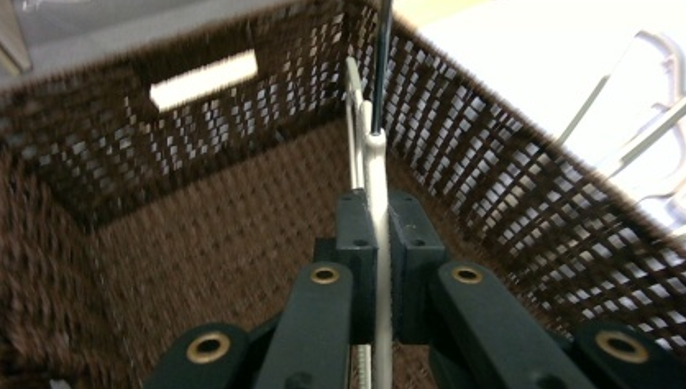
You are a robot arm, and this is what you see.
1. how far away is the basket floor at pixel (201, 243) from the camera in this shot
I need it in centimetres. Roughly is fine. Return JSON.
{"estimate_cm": 27}
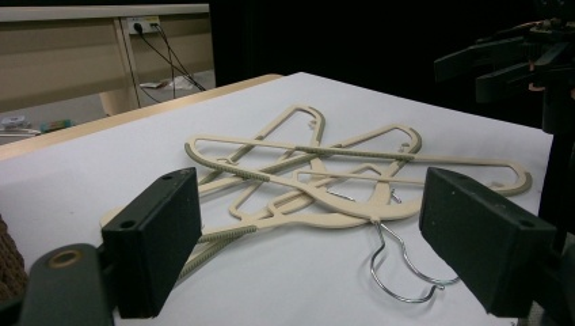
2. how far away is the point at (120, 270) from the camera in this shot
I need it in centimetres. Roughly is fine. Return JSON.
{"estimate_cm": 7}
